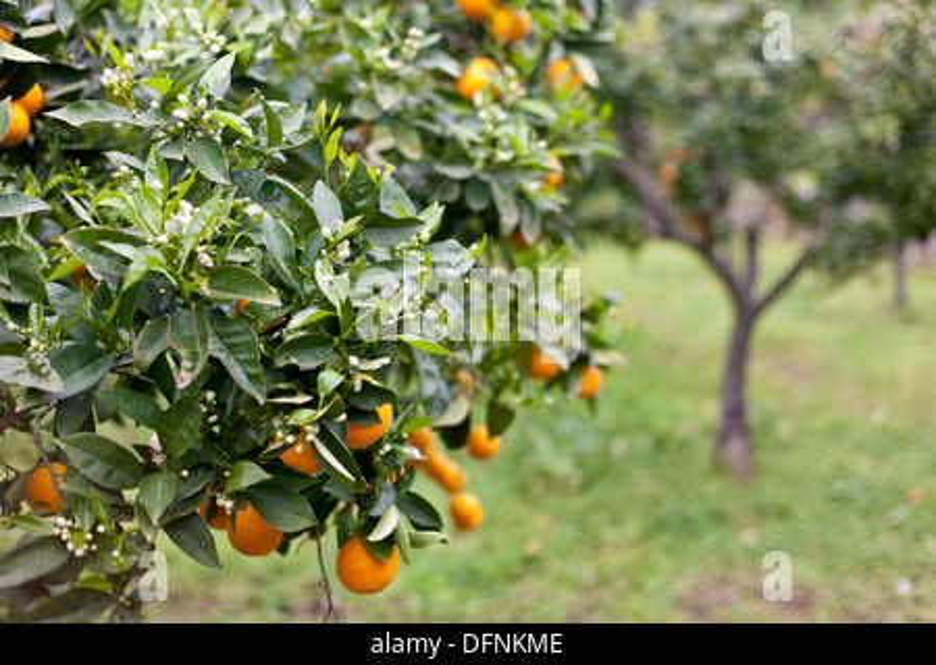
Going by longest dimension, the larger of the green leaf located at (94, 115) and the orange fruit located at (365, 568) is the green leaf.
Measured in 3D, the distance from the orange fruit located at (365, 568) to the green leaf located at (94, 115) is 0.55 m.
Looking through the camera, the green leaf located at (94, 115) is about 1.36 m away.
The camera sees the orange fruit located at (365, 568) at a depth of 1.38 m.
